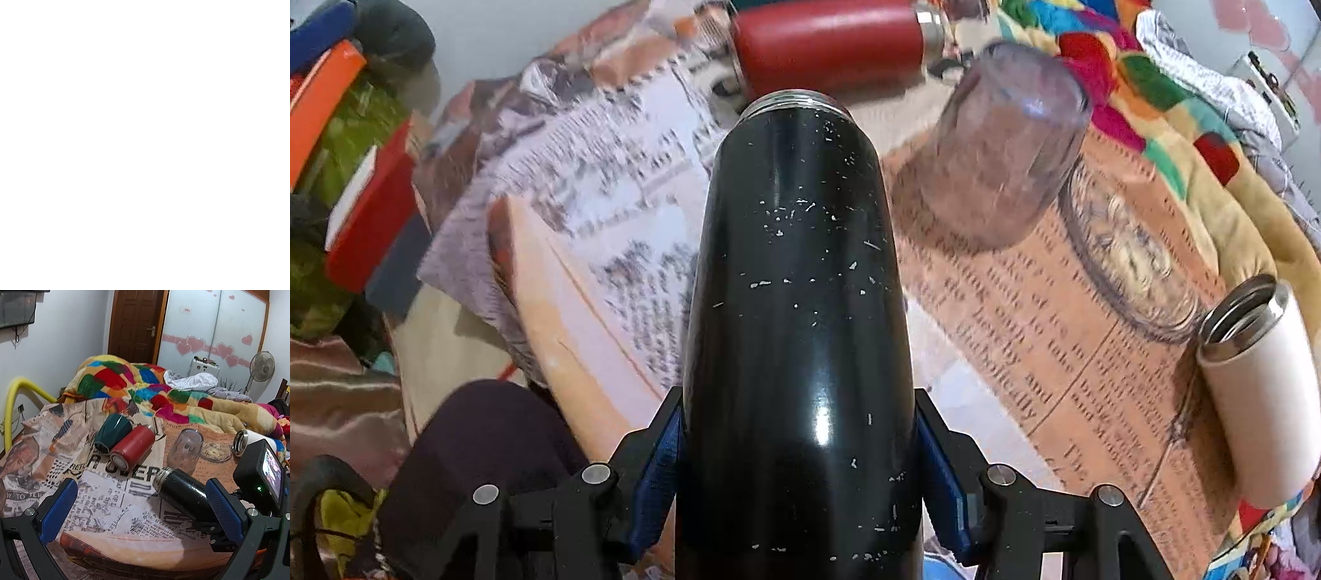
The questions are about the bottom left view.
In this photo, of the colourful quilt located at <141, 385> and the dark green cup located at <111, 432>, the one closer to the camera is the dark green cup.
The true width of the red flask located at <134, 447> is 0.060 m.
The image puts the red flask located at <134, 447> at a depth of 0.315 m.
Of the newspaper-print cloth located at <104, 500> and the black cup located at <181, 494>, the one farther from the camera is the newspaper-print cloth.
